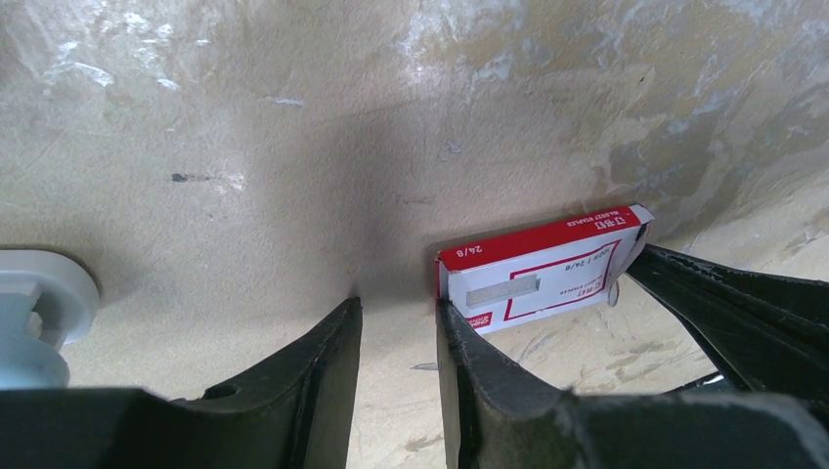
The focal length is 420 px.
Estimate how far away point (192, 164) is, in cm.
10.4
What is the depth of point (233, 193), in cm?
11.1
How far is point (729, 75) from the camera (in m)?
0.12
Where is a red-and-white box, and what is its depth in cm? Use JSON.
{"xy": [522, 276], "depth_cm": 13.9}
